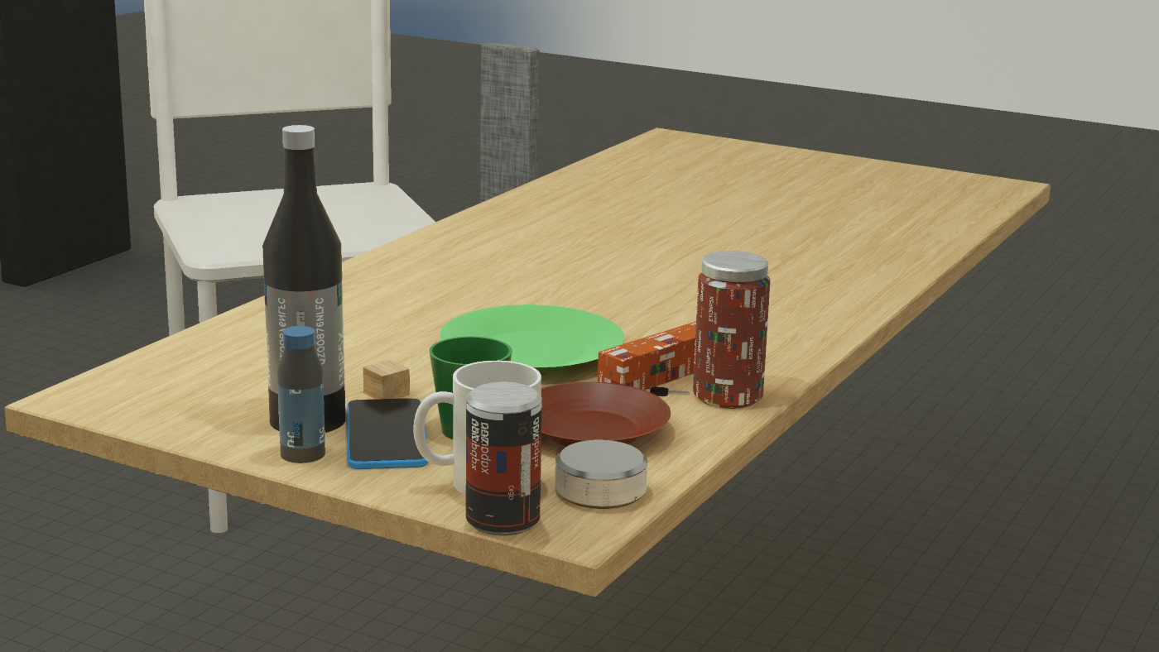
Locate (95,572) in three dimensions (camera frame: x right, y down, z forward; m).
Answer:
(-0.752, 0.384, 2.720)

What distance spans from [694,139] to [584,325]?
3.298 ft

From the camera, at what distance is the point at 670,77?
6.45 m

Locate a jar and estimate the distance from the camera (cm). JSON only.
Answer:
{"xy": [731, 329], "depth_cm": 178.8}

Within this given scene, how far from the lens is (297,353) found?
1.64 metres

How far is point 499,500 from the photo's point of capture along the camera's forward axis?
1518 millimetres

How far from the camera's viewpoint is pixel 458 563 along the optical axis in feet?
9.11

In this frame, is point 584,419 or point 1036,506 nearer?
point 584,419

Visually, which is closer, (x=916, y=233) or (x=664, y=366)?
(x=664, y=366)

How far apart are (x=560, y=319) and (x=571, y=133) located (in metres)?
3.59

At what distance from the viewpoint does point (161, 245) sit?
14.251 ft

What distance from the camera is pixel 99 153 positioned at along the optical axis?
4.15 metres

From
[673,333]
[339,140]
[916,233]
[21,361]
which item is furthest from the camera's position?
[339,140]

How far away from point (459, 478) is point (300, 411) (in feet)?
0.55

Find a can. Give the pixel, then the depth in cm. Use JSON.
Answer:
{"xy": [503, 457], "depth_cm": 150.4}

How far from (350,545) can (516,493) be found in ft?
4.47

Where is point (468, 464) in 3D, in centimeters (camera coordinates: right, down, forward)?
(-9.6, 12.1, 152.6)

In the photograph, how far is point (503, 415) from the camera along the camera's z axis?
4.891ft

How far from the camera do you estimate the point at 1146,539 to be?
2914mm
